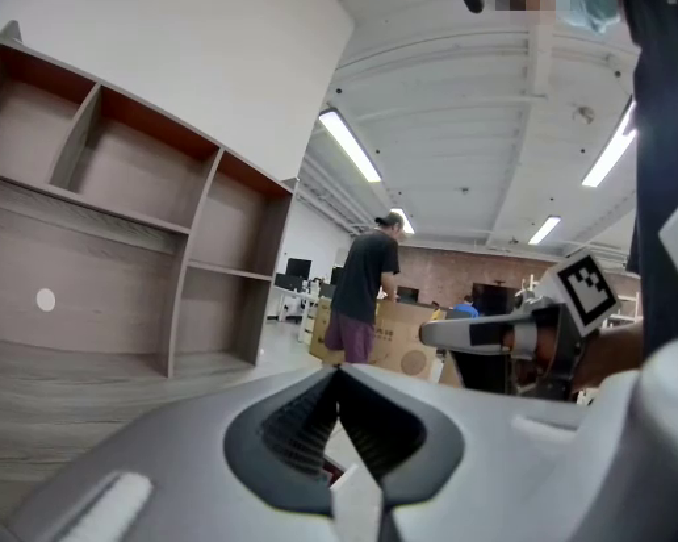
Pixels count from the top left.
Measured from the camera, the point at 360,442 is 0.09 m away.
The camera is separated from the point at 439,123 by 1.67 m.
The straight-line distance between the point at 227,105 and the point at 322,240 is 4.26 m.
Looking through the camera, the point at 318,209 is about 4.34 m away.
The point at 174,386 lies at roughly 0.31 m from the camera.
